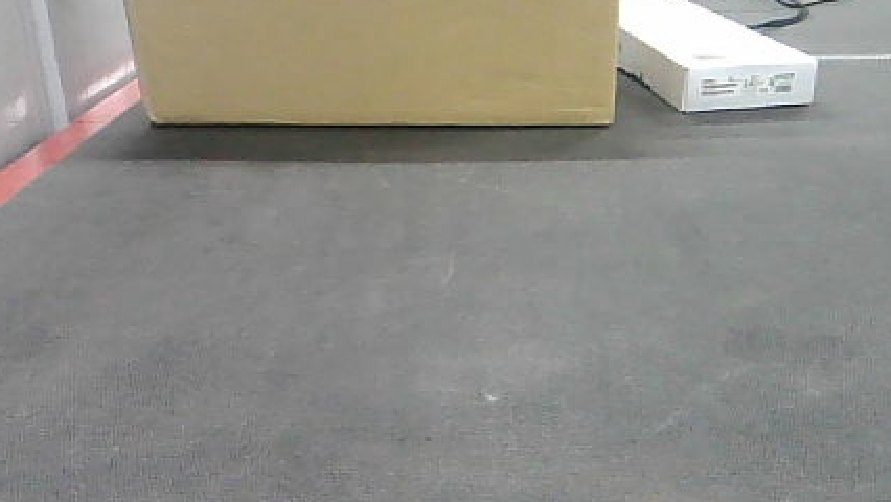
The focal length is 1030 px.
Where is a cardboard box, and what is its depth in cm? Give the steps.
Pixel: (283, 5)
Edge pixels: (128, 6), (615, 6)
Apparent span = 615 − 128 = 487 px
Real span ≈ 43.4 cm
Distance from the camera = focal length × real span / apparent span = 1030 × 43.4 / 487 = 91.8 cm
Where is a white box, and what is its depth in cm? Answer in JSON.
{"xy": [691, 55], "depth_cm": 105.7}
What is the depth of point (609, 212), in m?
0.75
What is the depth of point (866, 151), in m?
0.89
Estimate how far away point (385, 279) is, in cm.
63.8
